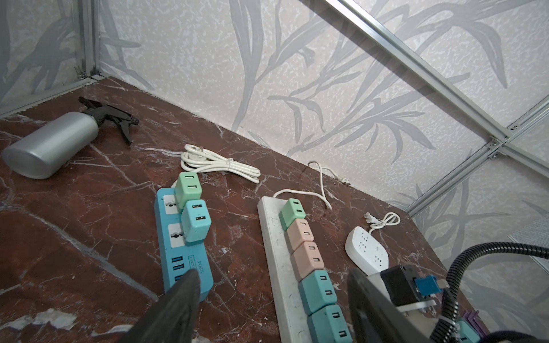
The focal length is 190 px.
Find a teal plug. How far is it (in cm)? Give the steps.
Pixel: (292, 211)
Edges: (280, 220), (301, 205)
Apparent size = √((301 - 280)² + (220 - 205)²) = 26 px
True size ≈ 5.1 cm
Depth = focal length · true size / apparent size = 190 · 5.1 / 26 = 37.3 cm
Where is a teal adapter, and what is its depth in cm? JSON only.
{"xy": [326, 323], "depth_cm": 23.8}
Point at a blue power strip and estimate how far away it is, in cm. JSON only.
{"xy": [181, 257], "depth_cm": 25.0}
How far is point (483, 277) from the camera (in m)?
0.595
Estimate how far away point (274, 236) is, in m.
0.349
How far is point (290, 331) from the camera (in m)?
0.252
